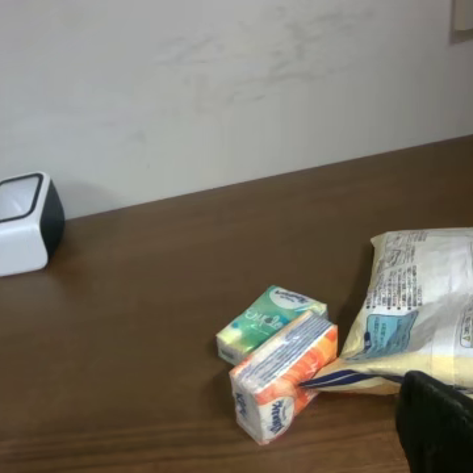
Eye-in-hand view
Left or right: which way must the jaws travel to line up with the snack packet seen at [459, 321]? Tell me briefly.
Right!
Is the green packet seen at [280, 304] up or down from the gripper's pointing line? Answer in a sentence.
In the gripper's frame, pointing straight at the green packet seen at [280, 304] requires the gripper to move down.
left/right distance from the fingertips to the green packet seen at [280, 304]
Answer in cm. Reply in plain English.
For the green packet seen at [280, 304]: 7.1 cm to the right.
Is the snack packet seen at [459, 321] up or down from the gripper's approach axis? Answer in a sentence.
To aim directly at the snack packet seen at [459, 321], the end effector must shift, in its own frame, down.
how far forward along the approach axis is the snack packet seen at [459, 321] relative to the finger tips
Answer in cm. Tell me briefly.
11.6 cm from the fingertips.
